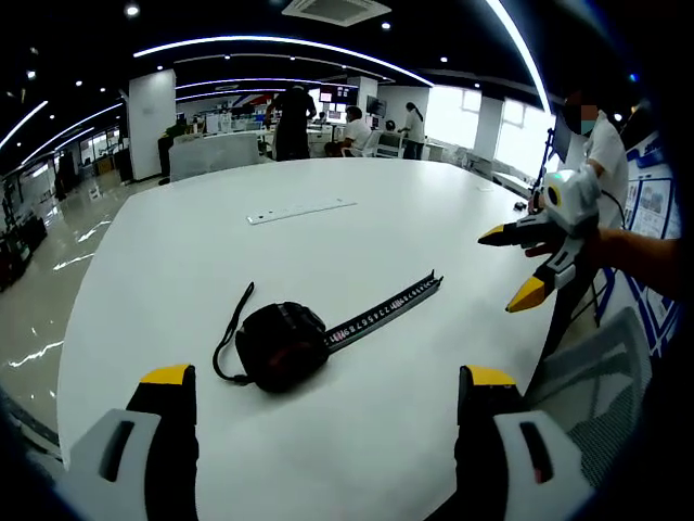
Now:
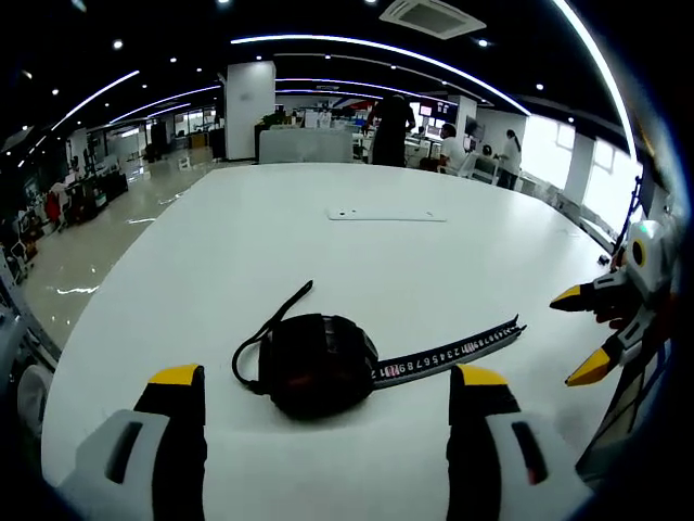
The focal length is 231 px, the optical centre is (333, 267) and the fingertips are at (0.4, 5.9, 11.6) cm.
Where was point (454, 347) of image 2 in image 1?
[384, 306]
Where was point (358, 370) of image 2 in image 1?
[316, 338]
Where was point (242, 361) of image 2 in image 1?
[221, 362]
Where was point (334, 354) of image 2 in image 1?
[295, 329]
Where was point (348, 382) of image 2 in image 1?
[312, 348]
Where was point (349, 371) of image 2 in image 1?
[310, 340]
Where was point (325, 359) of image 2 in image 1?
[290, 335]
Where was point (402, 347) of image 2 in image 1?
[341, 316]
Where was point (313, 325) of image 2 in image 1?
[273, 312]
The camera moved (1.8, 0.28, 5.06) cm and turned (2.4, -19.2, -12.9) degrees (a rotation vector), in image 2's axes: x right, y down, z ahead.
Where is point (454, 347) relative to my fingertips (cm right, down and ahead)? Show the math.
Match in image 1: (384, 306)
Lens distortion: too large to triangulate
Depth ~ 22.4 cm
Right of the camera ~ 13.7 cm
Down from the camera ~ 9.1 cm
From the fingertips = (right, down, depth) - fingertips = (13.7, 9.1, 22.4) - (0.4, 5.9, 11.6) = (13.3, 3.2, 10.8) cm
Between the fingers? no
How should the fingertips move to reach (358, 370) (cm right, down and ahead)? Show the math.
Match in image 1: (316, 338)
Lens distortion: too large to triangulate
Depth ~ 14.8 cm
Right of the camera ~ 1.7 cm
Down from the camera ~ 7.1 cm
From the fingertips = (right, down, depth) - fingertips = (1.7, 7.1, 14.8) - (0.4, 5.9, 11.6) = (1.3, 1.2, 3.2) cm
Between the fingers? no
